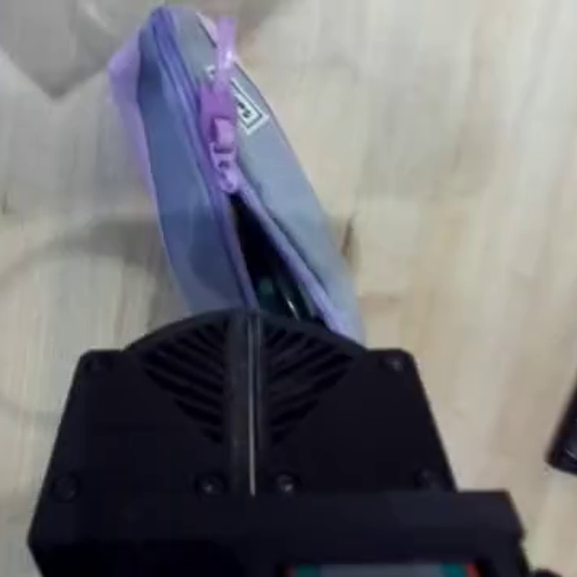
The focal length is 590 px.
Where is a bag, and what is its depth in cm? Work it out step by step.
Pixel: (254, 255)
Endpoints: (159, 214), (296, 159)
Size in pixels = sqrt((296 - 159)^2 + (214 - 159)^2) = 148 px
Physical size ≈ 7.6 cm
Distance from the camera = focal length * physical size / size in pixels = 590 * 7.6 / 148 = 30.3 cm
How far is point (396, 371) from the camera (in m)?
0.159
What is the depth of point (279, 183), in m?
0.285
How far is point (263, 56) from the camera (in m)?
0.352
